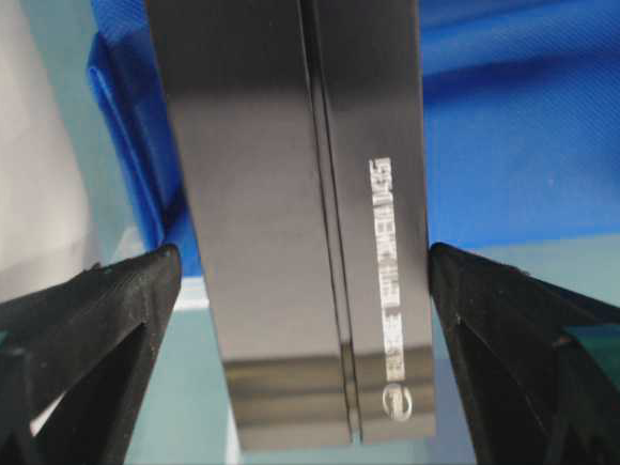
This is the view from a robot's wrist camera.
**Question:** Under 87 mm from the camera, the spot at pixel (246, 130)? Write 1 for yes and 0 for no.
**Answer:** 0

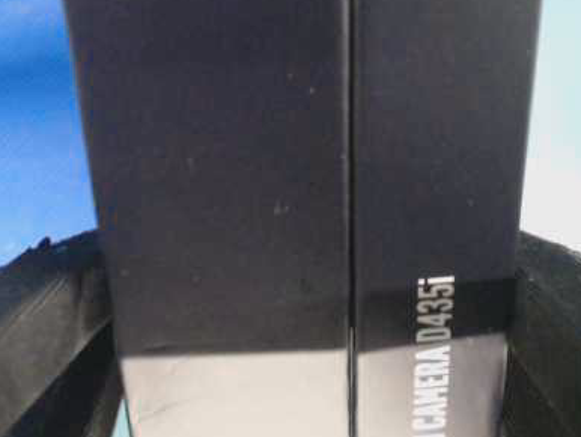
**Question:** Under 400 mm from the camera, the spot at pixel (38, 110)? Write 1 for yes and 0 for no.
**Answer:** 1

